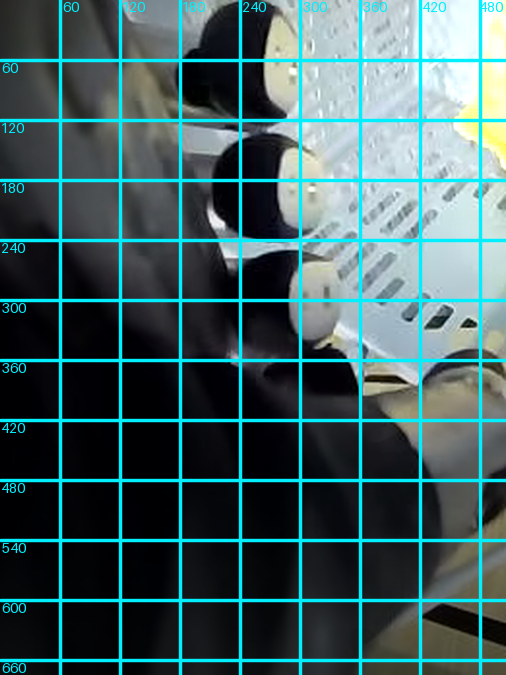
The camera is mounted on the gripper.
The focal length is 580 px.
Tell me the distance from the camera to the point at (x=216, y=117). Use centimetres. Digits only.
12.0
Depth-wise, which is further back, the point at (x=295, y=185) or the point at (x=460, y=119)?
point at (x=460, y=119)
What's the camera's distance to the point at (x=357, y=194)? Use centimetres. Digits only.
32.0
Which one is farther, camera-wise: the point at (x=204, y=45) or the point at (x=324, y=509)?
point at (x=204, y=45)
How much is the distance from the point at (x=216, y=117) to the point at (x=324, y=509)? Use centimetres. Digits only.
8.8
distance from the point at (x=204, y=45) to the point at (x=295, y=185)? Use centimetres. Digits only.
3.0
